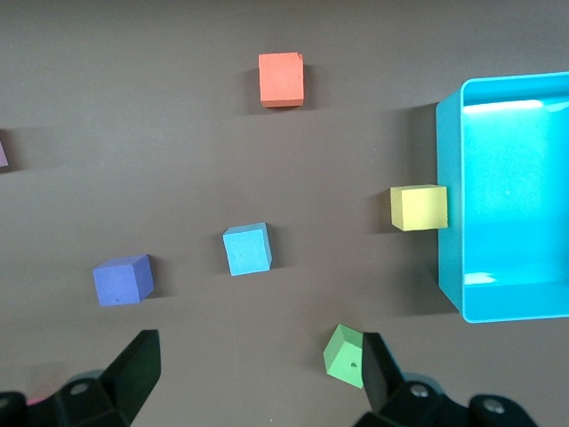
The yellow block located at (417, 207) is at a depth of forty-eight centimetres.
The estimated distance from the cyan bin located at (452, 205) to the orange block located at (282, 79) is twenty-nine centimetres.
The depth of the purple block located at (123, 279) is fifty-one centimetres.
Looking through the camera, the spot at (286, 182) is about fifty-four centimetres away.
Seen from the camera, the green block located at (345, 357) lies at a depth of fifty-two centimetres.
